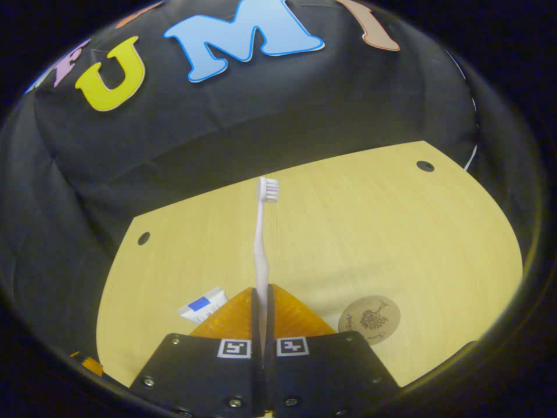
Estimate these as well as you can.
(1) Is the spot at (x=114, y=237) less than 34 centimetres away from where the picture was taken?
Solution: no
